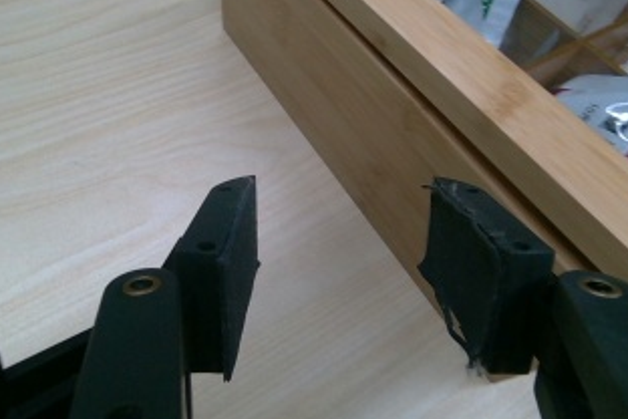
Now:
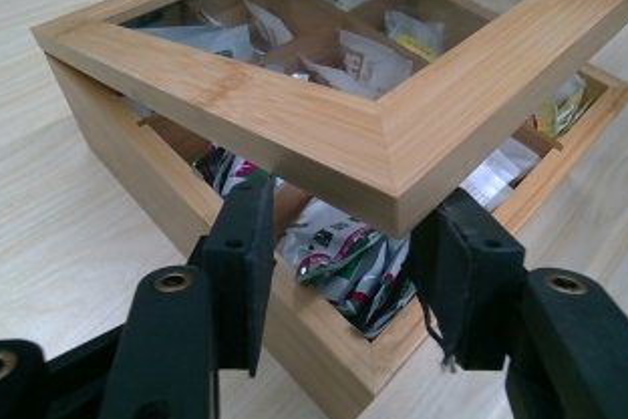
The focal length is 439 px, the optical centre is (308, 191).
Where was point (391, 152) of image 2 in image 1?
moved
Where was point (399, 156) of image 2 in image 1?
moved
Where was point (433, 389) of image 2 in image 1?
hidden
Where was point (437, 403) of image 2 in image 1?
hidden
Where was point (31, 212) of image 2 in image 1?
[160, 82]
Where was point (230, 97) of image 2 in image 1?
moved
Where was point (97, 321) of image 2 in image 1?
hidden
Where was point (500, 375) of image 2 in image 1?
out of view
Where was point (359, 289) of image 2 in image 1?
hidden
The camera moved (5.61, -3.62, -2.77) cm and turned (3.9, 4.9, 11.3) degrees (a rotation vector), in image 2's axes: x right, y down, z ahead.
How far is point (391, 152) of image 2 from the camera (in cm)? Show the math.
In image 1: it moved, so can't triangulate
Estimated depth ≈ 8.6 cm
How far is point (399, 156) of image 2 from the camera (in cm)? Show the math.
In image 1: it moved, so can't triangulate
Estimated depth ≈ 8.5 cm
